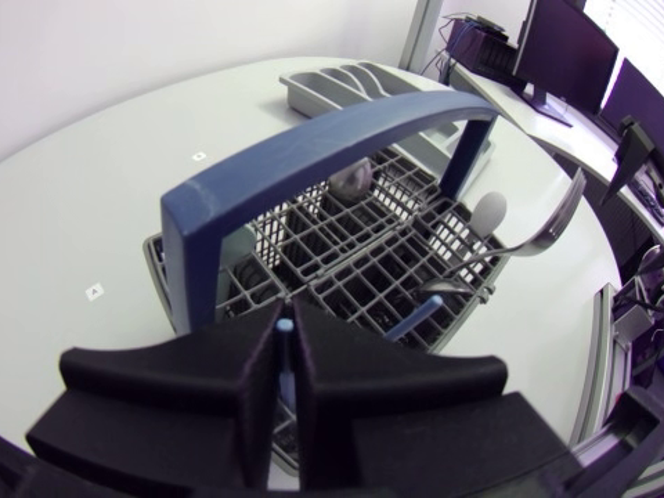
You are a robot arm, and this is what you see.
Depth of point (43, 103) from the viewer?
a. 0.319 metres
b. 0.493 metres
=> a. 0.319 metres
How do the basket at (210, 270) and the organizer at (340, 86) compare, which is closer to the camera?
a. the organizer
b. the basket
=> b. the basket
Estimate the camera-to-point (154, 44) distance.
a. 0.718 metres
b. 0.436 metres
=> b. 0.436 metres
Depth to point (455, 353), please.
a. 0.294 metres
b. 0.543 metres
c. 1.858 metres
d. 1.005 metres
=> a. 0.294 metres
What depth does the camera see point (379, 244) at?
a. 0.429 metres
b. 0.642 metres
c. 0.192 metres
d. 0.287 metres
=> c. 0.192 metres
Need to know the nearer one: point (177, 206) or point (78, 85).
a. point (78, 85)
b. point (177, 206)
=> b. point (177, 206)
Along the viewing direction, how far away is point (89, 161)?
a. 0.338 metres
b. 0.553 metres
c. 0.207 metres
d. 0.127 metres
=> a. 0.338 metres
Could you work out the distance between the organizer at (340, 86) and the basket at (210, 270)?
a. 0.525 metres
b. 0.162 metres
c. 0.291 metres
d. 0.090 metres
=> a. 0.525 metres
